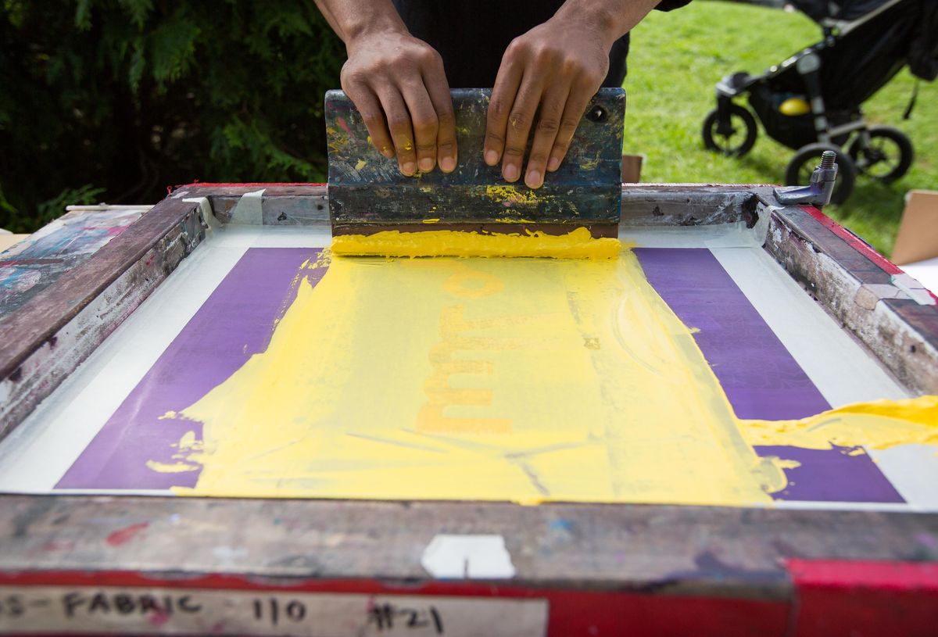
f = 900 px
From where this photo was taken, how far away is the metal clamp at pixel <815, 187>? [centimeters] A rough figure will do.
86 centimeters.

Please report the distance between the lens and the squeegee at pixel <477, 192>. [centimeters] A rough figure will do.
82 centimeters.

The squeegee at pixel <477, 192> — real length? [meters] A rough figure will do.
0.27 meters.

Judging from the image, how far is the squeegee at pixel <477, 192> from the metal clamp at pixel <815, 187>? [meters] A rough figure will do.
0.33 meters.

